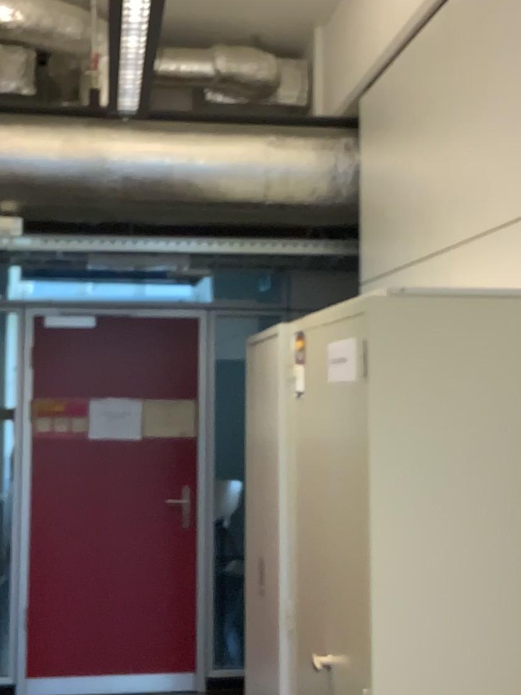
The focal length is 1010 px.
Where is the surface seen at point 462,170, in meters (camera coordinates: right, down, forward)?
(0.63, -0.55, 3.18)

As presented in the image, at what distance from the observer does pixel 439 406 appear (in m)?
2.36

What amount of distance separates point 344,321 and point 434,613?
2.63 feet

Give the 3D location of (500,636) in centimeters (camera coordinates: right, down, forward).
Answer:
(55, 66, 235)

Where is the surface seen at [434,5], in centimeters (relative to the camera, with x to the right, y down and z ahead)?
(59, -115, 340)

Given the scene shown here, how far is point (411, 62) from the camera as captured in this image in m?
3.73

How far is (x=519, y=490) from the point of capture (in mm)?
2370

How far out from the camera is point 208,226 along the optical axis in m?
4.78

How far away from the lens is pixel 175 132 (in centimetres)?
451

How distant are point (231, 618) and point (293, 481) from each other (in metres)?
2.11

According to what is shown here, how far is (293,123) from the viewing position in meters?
4.65

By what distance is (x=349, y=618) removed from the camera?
8.47 ft

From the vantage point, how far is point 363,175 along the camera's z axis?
179 inches

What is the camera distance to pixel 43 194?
14.8 ft

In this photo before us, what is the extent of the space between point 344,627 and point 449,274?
1.20 metres
